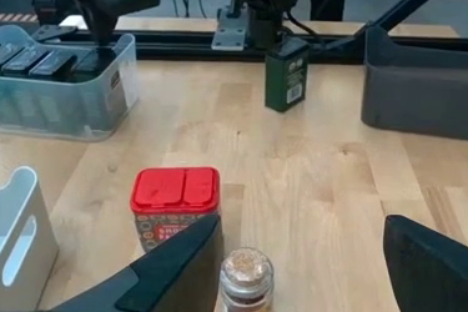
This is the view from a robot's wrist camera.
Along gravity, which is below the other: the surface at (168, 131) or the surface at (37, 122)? It's the surface at (168, 131).
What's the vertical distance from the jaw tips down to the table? I'd estimate 208 mm.
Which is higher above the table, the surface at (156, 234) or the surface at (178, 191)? The surface at (178, 191) is higher.
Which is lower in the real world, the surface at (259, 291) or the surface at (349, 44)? The surface at (349, 44) is lower.
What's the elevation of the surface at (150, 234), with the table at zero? Its height is 49 mm.
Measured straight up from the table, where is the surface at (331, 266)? Its height is 0 mm.
